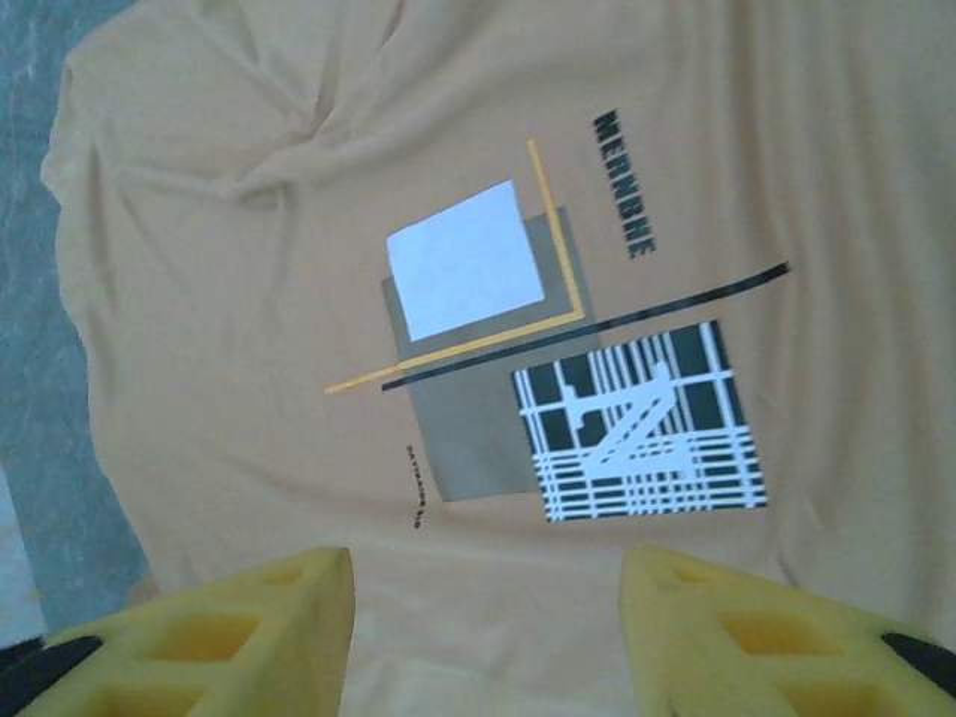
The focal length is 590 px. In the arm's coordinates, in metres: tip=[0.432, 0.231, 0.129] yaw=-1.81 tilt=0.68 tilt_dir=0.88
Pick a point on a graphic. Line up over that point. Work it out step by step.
Graphic: at (583, 389)
Spot straight below the gripper: (688, 420)
Offset right in the picture ≈ -0.035 m
Offset up in the picture ≈ 0.006 m
Picture right, in the arm's axes = (cos(yaw), sin(yaw)) = (cos(-1.81), sin(-1.81)) = (-0.237, -0.972)
Picture up, in the arm's axes = (-sin(yaw), cos(yaw)) = (0.972, -0.237)
Move = offset right × picture right + offset up × picture up = -0.035 × (-0.237, -0.972) + 0.006 × (0.972, -0.237) = (0.014, 0.033) m
New position = tip + move = (0.432, 0.231) + (0.014, 0.033) = (0.446, 0.264) m
Distance to move = √(0.014² + 0.033²) = 0.036 m
Already lined up (within 0.02 m)? 0.036 ≥ 0.02, so no
